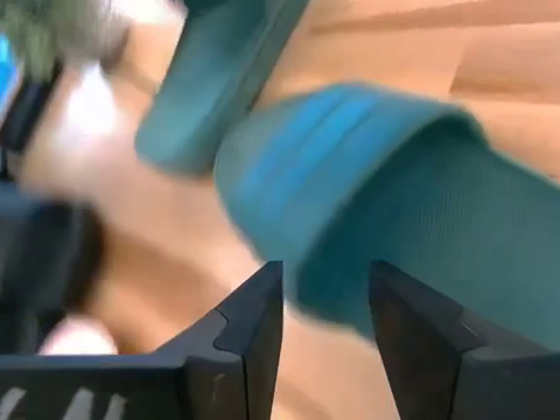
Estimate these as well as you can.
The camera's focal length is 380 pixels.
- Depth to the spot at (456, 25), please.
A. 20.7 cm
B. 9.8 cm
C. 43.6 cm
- A
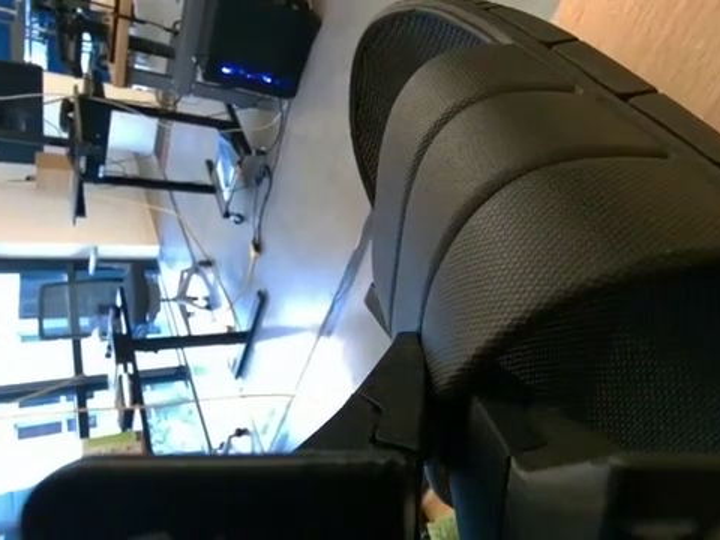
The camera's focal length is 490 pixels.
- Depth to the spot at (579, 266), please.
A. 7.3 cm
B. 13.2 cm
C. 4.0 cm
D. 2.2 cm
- A
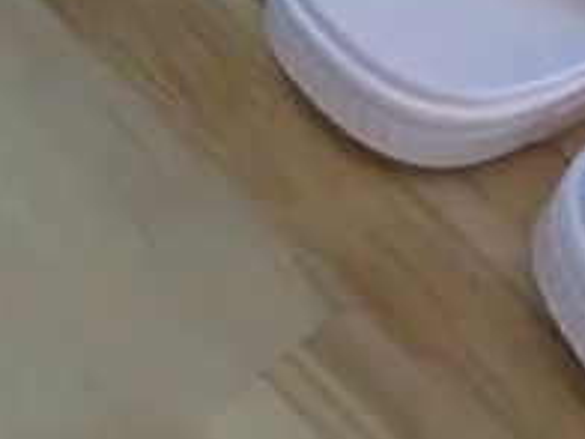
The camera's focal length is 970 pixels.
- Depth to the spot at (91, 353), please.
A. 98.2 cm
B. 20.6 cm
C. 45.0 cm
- B
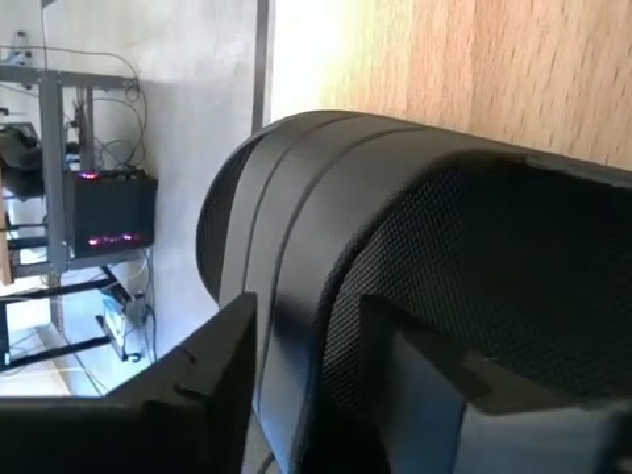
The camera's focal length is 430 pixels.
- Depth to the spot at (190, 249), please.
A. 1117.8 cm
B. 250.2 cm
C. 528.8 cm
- B
